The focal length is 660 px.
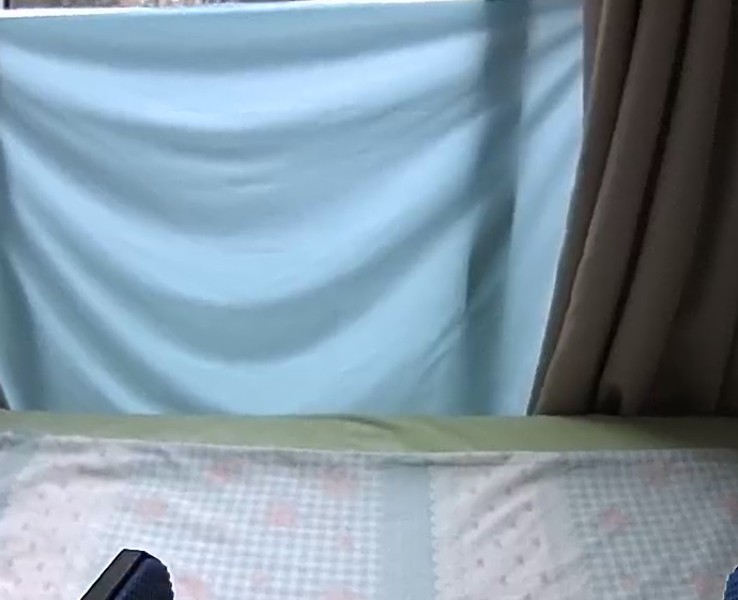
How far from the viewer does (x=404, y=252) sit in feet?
3.701

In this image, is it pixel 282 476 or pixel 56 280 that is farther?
pixel 56 280

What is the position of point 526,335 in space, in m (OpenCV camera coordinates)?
(0.279, 0.060, 1.147)

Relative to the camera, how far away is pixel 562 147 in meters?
1.044

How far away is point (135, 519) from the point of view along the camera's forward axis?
80.0 centimetres

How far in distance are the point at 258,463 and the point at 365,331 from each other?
375 millimetres

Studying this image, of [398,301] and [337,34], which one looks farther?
[398,301]

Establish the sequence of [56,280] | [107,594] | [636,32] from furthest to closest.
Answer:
1. [56,280]
2. [636,32]
3. [107,594]

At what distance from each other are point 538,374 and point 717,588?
466 mm

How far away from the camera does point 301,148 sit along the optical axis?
3.479 feet

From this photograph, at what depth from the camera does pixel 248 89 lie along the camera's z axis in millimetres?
1023

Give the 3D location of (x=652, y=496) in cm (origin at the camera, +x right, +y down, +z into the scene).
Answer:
(38.2, 26.3, 80.5)

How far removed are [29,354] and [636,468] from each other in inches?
45.48

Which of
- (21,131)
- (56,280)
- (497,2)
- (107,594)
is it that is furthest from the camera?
(56,280)

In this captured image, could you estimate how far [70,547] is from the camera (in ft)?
2.457

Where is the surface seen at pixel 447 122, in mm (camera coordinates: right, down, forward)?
(121, -288, 1036)

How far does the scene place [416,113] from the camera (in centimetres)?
103.1

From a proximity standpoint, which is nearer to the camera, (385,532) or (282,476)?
(385,532)

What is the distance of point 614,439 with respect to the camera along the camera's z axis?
0.922m

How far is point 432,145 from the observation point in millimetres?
1051

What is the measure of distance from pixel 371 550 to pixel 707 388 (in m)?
0.632

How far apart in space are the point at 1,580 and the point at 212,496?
0.314m

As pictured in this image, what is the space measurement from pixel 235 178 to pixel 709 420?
0.884m
